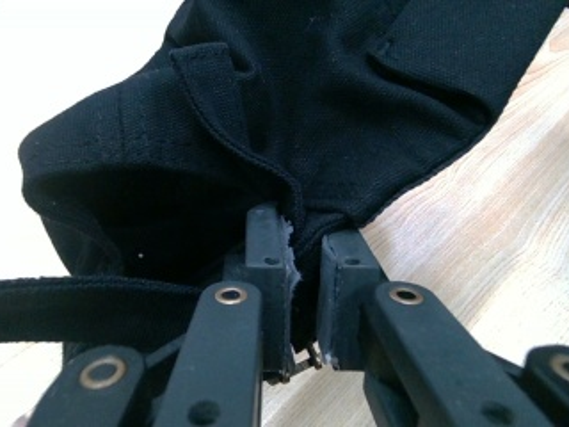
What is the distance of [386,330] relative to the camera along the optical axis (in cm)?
6.6

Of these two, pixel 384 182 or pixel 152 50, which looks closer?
pixel 384 182

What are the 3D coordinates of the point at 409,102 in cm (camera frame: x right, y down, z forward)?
(3.0, -2.7, 9.6)

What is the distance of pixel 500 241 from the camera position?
0.745 ft

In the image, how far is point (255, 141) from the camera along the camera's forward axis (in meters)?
0.100

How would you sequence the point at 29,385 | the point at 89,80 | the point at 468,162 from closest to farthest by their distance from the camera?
the point at 29,385 → the point at 468,162 → the point at 89,80

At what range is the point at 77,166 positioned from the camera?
0.269ft

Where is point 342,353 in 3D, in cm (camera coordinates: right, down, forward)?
(1.2, 3.0, 8.4)

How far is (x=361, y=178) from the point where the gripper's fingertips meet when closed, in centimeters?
2.9

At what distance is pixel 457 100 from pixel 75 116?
91mm

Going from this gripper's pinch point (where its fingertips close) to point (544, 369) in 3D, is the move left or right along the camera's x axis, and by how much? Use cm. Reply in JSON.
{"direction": "right", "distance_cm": 3.5}

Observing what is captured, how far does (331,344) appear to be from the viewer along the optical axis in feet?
0.276

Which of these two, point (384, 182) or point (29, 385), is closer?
point (384, 182)

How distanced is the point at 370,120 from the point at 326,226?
30 mm

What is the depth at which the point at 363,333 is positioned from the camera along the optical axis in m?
0.079

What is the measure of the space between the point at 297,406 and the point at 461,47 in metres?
0.142

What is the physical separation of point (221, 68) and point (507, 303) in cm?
18.6

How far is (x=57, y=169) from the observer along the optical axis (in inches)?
3.22

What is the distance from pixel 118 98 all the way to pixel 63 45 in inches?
12.98

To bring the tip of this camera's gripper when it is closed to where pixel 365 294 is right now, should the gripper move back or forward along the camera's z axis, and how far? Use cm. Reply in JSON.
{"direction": "back", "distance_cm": 3.4}

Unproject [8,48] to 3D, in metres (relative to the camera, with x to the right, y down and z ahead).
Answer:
(-0.254, -0.151, 0.333)

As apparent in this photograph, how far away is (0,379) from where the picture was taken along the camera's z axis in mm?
157

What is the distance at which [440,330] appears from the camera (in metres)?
0.062

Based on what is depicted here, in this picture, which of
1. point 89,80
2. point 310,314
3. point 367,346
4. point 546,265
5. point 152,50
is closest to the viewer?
point 367,346

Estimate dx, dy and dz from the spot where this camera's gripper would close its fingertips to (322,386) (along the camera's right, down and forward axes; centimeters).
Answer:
(1.5, 6.7, 5.2)

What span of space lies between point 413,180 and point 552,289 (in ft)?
0.532

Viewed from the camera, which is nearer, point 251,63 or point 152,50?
point 251,63
